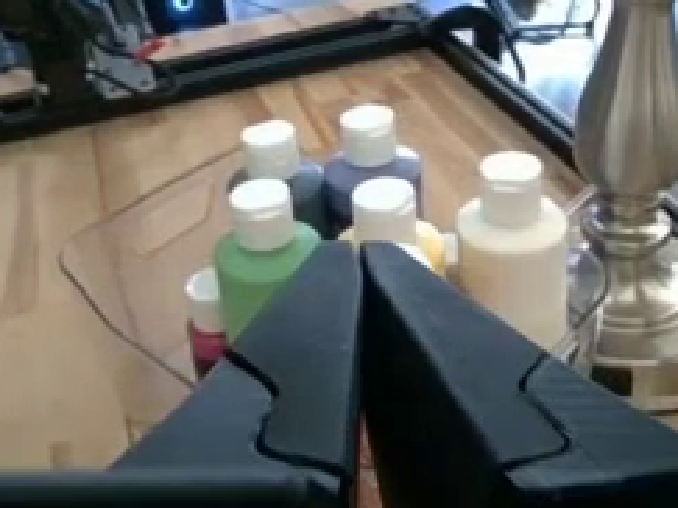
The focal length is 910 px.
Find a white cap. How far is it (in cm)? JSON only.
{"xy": [266, 227], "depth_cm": 39.1}
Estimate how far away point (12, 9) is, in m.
0.80
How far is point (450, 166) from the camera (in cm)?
72.3
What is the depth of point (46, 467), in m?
0.49
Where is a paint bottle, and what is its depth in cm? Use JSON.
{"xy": [369, 157], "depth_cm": 44.4}
